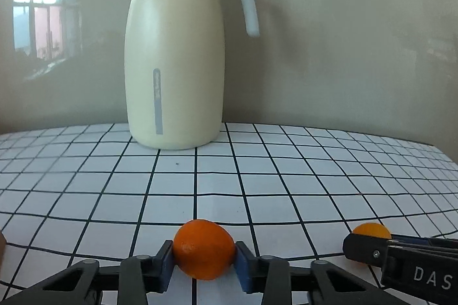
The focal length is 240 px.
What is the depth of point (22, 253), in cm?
15.8
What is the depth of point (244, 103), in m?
0.408
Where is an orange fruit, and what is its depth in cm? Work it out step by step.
Pixel: (203, 249)
Edges: (180, 227), (225, 271)
Size in the image = √((225 - 180)² + (271 - 227)²) = 63 px
Real size ≈ 3.6 cm
Distance from the camera = focal length × real size / size in the image = 240 × 3.6 / 63 = 13.7 cm
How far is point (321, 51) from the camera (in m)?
0.350
